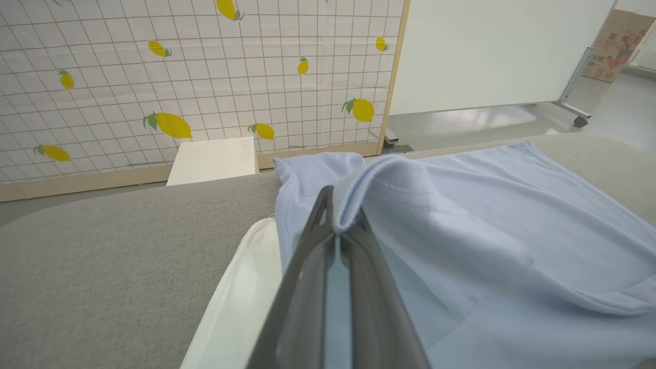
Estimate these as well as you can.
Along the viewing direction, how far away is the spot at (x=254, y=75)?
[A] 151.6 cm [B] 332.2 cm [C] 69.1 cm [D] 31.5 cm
C
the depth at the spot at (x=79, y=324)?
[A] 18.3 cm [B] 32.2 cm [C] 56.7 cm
A
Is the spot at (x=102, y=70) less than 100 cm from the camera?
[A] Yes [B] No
A
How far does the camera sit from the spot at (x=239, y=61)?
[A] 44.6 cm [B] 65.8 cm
B
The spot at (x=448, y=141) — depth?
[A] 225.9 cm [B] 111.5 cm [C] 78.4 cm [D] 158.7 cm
B
